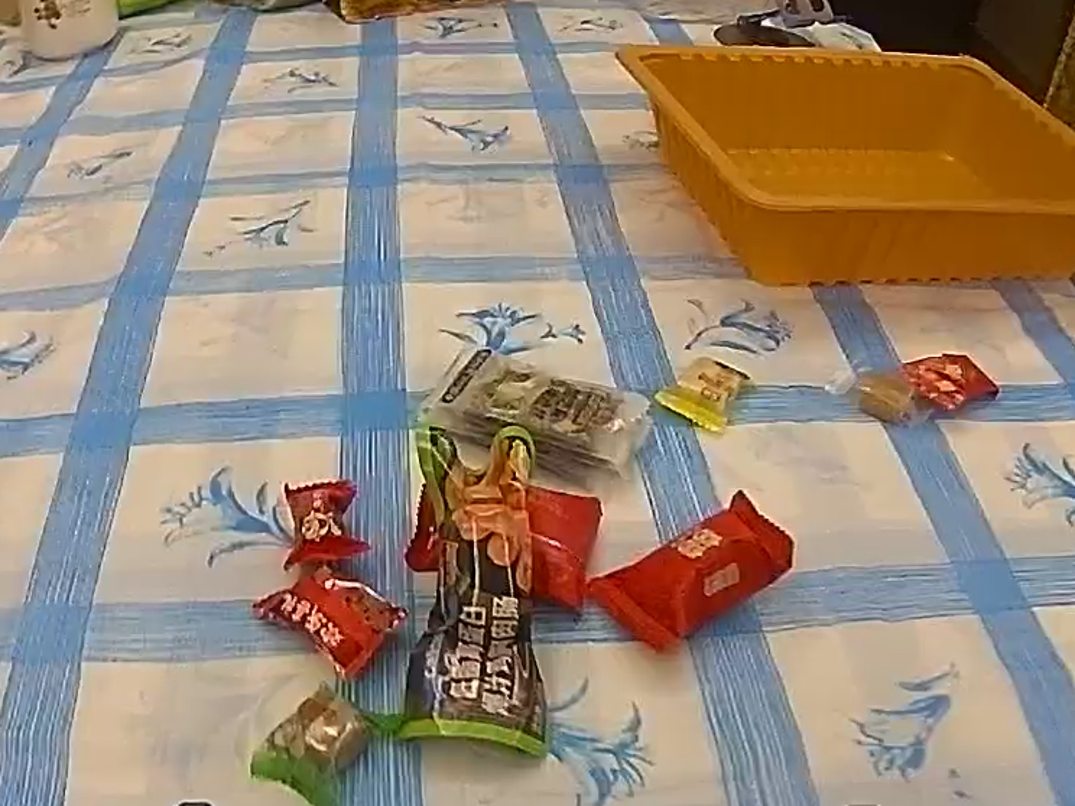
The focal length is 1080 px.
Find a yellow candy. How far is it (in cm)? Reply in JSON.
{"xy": [707, 392], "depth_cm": 46.2}
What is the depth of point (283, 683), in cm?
35.9
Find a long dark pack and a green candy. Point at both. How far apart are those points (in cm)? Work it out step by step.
Long dark pack: at (480, 613), depth ≈ 34.7 cm
Green candy: at (314, 746), depth ≈ 32.6 cm
Offset in the image plane ≈ 6.5 cm
Depth offset = 34.7 - 32.6 = 2.1 cm
Distance = sqrt(offset in the image plane^2 + depth offset^2) = sqrt(6.5^2 + 2.1^2) = 6.8 cm
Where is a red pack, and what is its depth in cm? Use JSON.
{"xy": [559, 548], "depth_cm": 38.1}
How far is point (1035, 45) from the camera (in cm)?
270.9
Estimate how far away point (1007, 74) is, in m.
2.832
